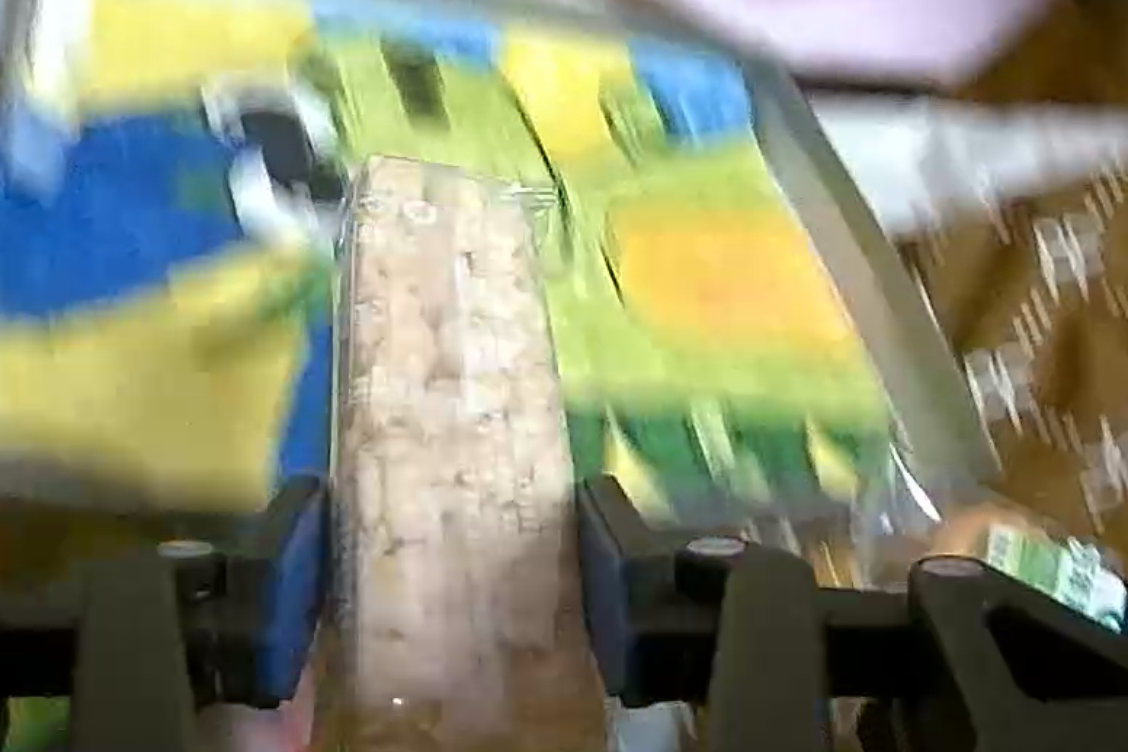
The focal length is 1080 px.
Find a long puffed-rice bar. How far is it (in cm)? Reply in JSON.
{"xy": [461, 672], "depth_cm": 12.5}
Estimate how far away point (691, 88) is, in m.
0.51
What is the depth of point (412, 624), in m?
0.13
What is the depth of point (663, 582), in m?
0.11
